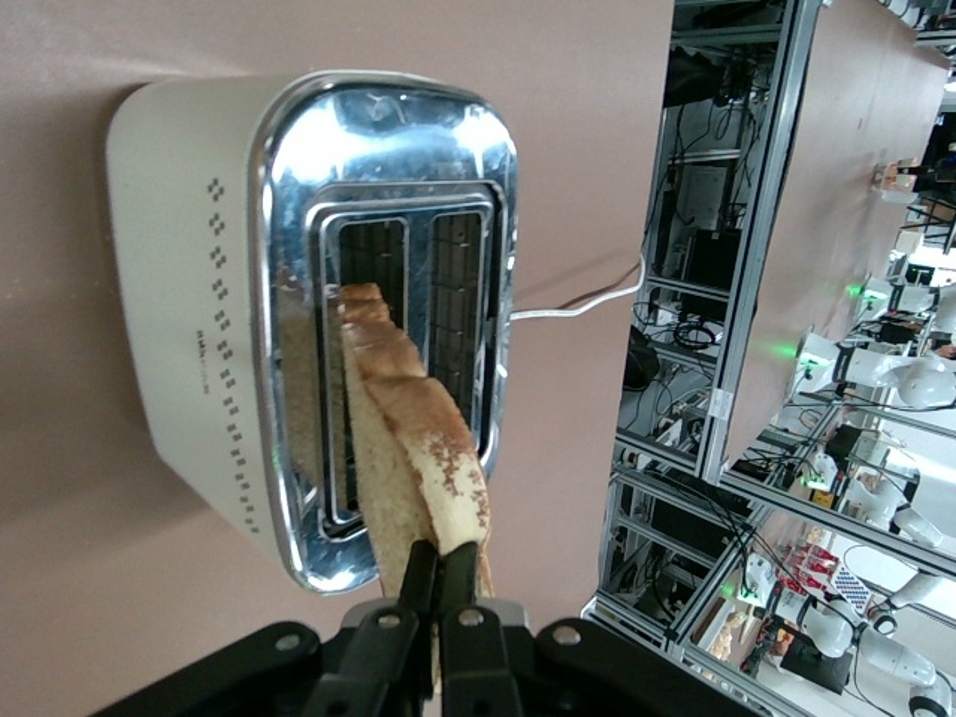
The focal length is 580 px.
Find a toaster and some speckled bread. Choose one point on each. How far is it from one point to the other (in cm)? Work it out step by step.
Toaster: at (263, 193), depth ~ 20.5 cm
Speckled bread: at (423, 489), depth ~ 13.8 cm
Offset in the image plane ~ 11.1 cm
Depth offset = 20.5 - 13.8 = 6.7 cm
Total distance = sqrt(offset in the image plane**2 + depth offset**2) = sqrt(11.1**2 + 6.7**2) = 13.0 cm
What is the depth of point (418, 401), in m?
0.16
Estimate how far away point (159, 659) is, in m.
0.43
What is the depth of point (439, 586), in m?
0.14
